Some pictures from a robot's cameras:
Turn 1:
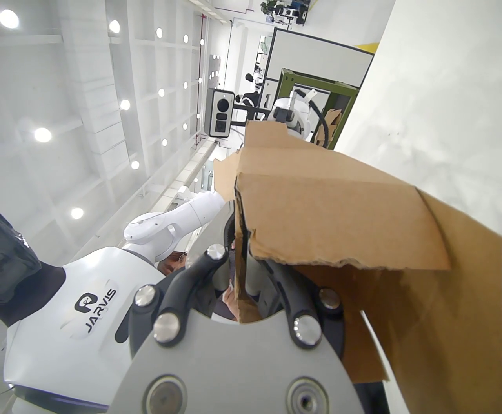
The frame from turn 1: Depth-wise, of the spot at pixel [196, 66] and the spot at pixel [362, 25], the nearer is the spot at pixel [362, 25].
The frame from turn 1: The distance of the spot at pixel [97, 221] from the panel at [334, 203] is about 18.5 feet.
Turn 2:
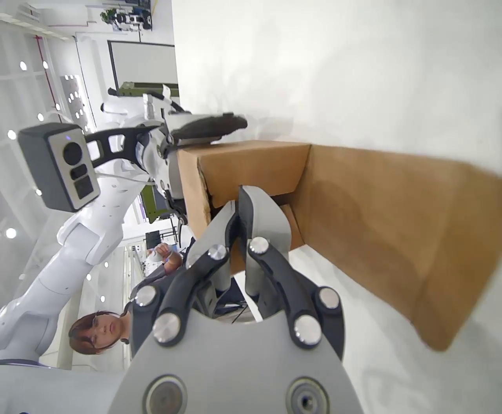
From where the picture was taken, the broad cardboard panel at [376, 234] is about 0.3 feet away.
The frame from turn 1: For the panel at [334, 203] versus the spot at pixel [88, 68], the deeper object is the spot at pixel [88, 68].
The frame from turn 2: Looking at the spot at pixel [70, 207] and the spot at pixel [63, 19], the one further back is the spot at pixel [63, 19].
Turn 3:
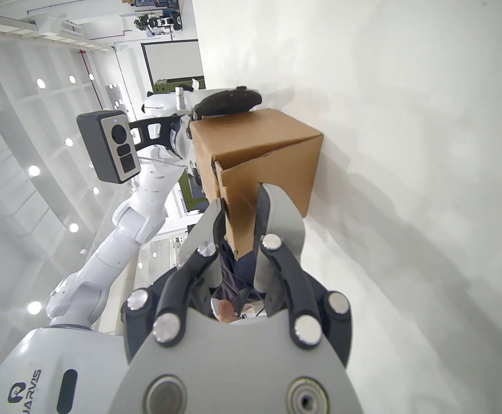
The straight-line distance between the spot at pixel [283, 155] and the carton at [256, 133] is 0.1 feet.
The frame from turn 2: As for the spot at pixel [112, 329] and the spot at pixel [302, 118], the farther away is the spot at pixel [112, 329].
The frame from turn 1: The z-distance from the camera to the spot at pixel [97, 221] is 14.5 feet.
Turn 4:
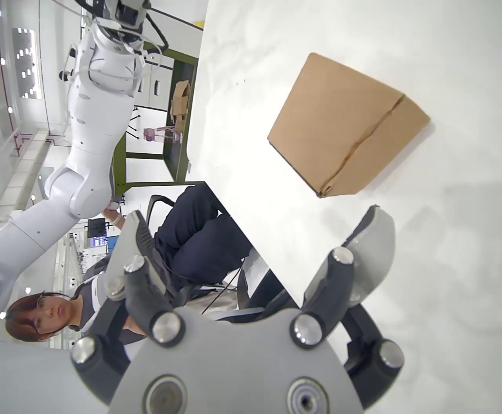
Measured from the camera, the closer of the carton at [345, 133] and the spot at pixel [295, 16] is the carton at [345, 133].
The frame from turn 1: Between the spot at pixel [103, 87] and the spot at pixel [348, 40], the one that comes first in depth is the spot at pixel [348, 40].
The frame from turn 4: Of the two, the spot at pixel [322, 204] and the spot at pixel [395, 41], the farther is the spot at pixel [322, 204].
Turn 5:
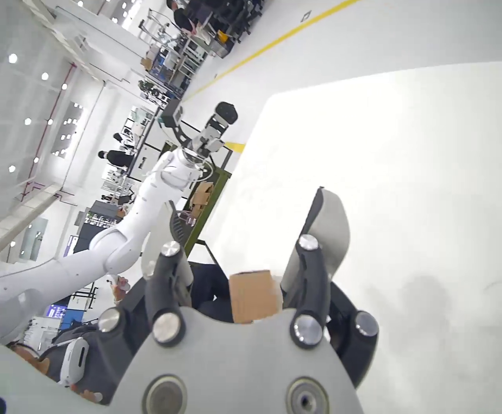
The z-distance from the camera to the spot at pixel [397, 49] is 3.2 feet.
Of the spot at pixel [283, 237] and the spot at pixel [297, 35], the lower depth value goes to the spot at pixel [283, 237].
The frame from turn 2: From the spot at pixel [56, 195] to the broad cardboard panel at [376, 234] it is 0.7 feet.
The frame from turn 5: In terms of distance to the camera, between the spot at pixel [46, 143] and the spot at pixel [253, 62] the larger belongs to the spot at pixel [46, 143].
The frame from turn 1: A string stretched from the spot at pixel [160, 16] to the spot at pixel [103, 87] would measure 8.6 feet.
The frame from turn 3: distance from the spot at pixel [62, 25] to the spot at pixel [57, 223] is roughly 15.9 feet
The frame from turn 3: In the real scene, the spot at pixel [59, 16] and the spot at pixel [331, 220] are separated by 23.1 feet, point to point.
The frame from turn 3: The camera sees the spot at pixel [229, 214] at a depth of 0.4 feet.
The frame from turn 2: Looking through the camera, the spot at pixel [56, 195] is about 0.5 feet away.
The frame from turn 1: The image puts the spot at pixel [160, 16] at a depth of 14.9 feet.
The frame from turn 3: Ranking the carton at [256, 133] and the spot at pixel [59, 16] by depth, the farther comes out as the spot at pixel [59, 16].
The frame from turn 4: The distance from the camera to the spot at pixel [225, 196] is 1.4 feet.
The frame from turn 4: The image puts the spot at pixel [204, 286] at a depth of 2.5 feet.
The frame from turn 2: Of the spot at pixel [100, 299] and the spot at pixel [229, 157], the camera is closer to the spot at pixel [229, 157].
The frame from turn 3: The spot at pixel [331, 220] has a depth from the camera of 0.4 feet.
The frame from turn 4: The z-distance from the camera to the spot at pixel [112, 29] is 0.8 feet.
